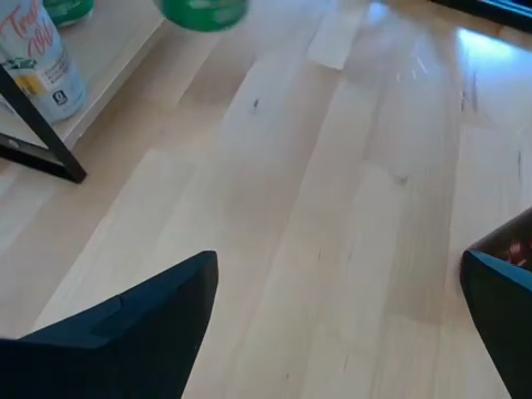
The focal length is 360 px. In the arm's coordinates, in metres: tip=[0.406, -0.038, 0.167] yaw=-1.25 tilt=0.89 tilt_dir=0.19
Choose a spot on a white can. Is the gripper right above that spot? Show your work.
White can: at (12, 23)
Where the gripper would land: (278, 350)
Error right in the image ≈ -0.168 m
Error up in the image ≈ 0.148 m
Image right, in the arm's axes = (cos(yaw), sin(yaw)) = (cos(-1.25), sin(-1.25)) = (0.315, -0.949)
Image up, in the arm's axes = (-sin(yaw), cos(yaw)) = (0.949, 0.315)
Move = error right × image right + error up × image up = -0.168 × (0.315, -0.949) + 0.148 × (0.949, 0.315) = (0.088, 0.206) m
Goal = tip + move = (0.406, -0.038) + (0.088, 0.206) = (0.494, 0.168) m
Distance to move = √(0.088² + 0.206²) = 0.224 m
Lined up (within 0.02 m)? 0.224 ≥ 0.02, so no
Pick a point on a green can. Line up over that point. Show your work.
Green can: at (63, 17)
Where the gripper would land: (278, 350)
Error right in the image ≈ -0.193 m
Error up in the image ≈ 0.239 m
Image right, in the arm's axes = (cos(yaw), sin(yaw)) = (cos(-1.25), sin(-1.25)) = (0.315, -0.949)
Image up, in the arm's axes = (-sin(yaw), cos(yaw)) = (0.949, 0.315)
Move = error right × image right + error up × image up = -0.193 × (0.315, -0.949) + 0.239 × (0.949, 0.315) = (0.166, 0.258) m
Goal = tip + move = (0.406, -0.038) + (0.166, 0.258) = (0.572, 0.220) m
Distance to move = √(0.166² + 0.258²) = 0.307 m
Lined up before moving (within 0.02 m)? 0.307 ≥ 0.02, so no
